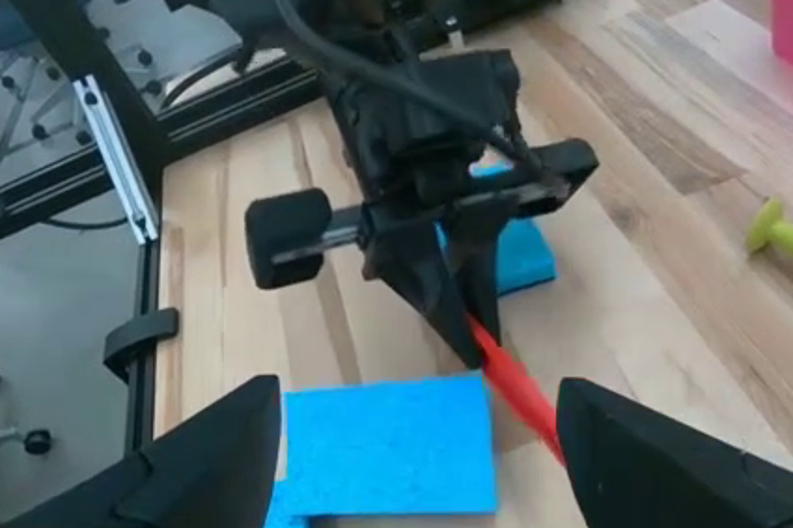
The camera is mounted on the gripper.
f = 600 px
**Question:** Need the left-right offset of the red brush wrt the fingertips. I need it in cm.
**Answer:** right by 5.9

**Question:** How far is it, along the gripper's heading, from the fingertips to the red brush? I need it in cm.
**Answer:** 16.4

